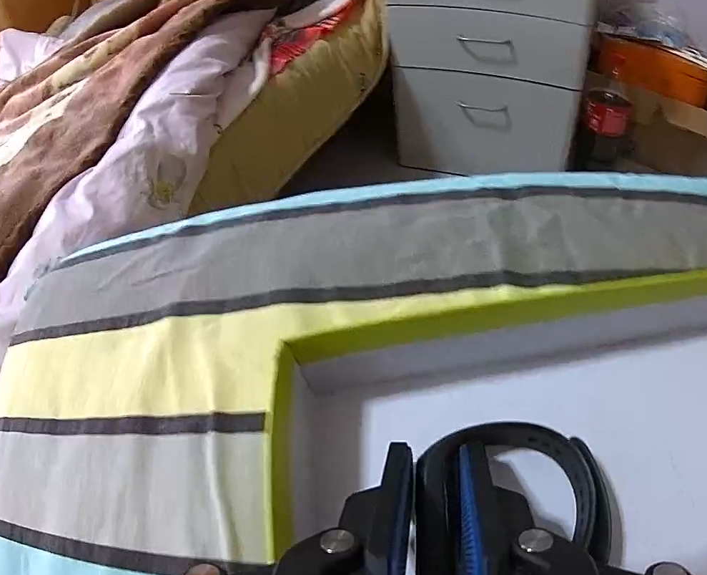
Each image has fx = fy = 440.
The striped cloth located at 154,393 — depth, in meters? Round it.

0.16 meters

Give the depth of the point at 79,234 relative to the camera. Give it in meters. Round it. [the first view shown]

0.35 meters

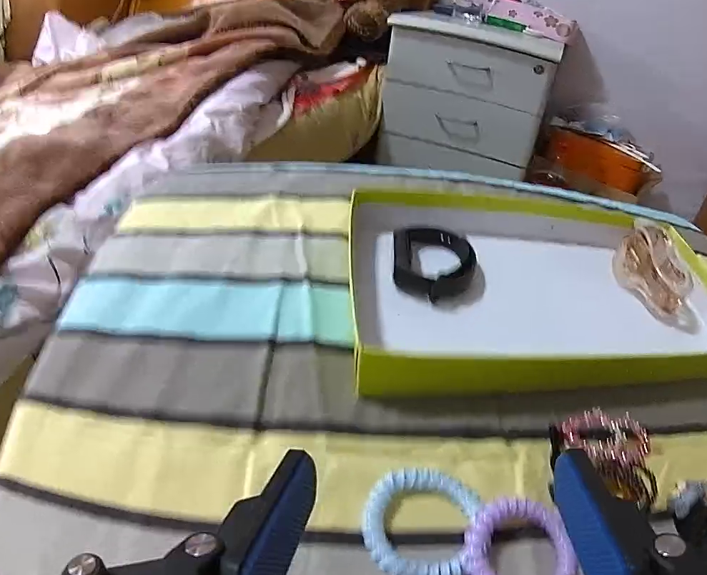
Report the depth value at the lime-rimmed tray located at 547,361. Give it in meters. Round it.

0.19 meters

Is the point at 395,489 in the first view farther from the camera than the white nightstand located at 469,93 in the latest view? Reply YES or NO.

NO

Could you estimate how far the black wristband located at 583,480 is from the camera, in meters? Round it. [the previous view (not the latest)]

0.10 meters

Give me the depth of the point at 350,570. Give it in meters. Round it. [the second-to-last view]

0.07 meters

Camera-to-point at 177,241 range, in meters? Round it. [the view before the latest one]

0.21 meters

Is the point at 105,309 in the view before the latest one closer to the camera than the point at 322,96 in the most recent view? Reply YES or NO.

YES

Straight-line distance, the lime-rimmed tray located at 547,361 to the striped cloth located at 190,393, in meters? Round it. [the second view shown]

0.18 meters

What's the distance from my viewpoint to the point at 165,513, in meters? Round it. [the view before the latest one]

0.13 meters

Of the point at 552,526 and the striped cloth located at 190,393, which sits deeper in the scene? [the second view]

the striped cloth located at 190,393

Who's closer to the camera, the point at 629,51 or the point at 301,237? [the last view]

the point at 301,237

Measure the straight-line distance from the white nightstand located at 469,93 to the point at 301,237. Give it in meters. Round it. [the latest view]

0.80 meters

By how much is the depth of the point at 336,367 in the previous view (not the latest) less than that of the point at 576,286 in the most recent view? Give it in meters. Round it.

0.15 meters

